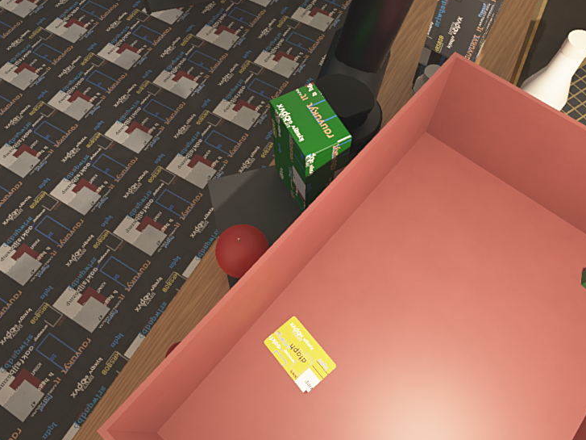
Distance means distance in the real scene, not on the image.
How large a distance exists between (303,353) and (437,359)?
0.572 ft

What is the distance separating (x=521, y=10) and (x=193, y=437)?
913mm

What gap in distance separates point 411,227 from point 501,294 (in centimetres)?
15.2

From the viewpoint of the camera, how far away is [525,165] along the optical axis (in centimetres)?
66.7

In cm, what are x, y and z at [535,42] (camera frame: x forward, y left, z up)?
(69.7, -36.3, 26.5)

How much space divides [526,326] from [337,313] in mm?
253

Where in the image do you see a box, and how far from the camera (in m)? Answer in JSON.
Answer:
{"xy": [307, 143], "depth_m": 0.563}

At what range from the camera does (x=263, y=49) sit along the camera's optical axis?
5.972ft

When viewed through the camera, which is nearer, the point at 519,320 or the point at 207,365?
the point at 207,365

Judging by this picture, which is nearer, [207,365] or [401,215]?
[207,365]

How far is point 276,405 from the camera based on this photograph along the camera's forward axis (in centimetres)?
59.3

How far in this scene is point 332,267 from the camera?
2.192ft

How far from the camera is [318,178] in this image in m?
0.617

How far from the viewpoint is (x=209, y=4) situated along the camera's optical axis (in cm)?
192.9

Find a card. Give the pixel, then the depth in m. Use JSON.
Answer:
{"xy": [300, 354], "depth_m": 0.617}

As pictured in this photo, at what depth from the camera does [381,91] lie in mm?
803

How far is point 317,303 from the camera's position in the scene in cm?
64.6

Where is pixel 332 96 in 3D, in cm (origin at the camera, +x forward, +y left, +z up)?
(64.5, -5.5, 17.1)
